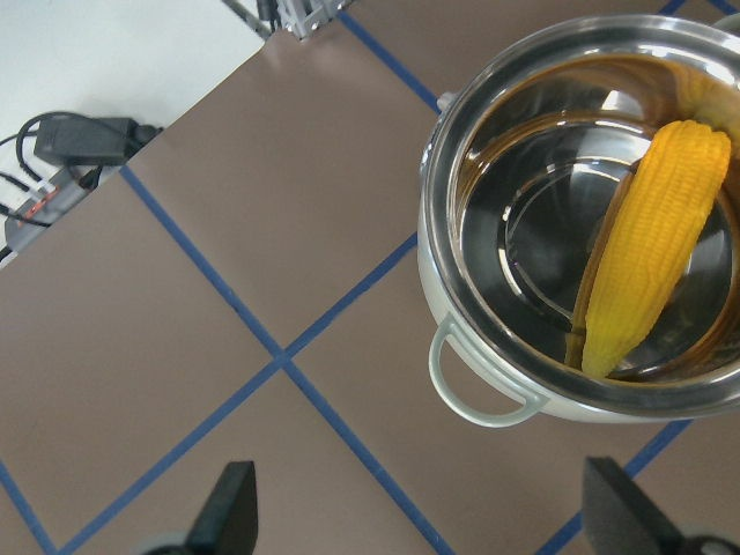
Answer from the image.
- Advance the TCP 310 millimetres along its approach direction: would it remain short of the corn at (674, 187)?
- No
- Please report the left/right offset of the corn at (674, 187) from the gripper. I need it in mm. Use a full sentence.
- The TCP must translate sideways to align with the corn at (674, 187), by 173 millimetres right.
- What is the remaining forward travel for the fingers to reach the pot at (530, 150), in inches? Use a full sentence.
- Looking down the gripper's axis, the fingertips are behind the pot at (530, 150) by 9.1 inches.
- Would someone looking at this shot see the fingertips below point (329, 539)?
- No.
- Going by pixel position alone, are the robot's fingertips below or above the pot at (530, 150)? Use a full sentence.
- The robot's fingertips appear below the pot at (530, 150) in the frame.
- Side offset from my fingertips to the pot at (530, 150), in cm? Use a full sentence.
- To line the gripper up with the pot at (530, 150), it needs to move 9.9 centimetres right.
